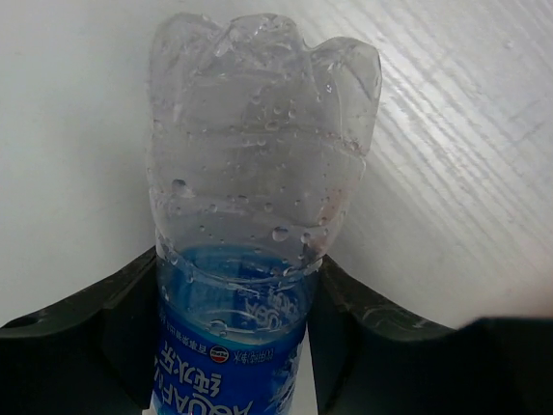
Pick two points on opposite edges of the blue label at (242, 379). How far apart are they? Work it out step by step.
Real span ≈ 4.4 cm
Endpoints: (155, 369), (293, 385)
Apparent span = √((293 - 155)² + (385 - 369)²) = 139 px
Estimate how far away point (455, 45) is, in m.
0.134
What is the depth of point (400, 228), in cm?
15.4
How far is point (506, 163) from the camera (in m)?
0.141
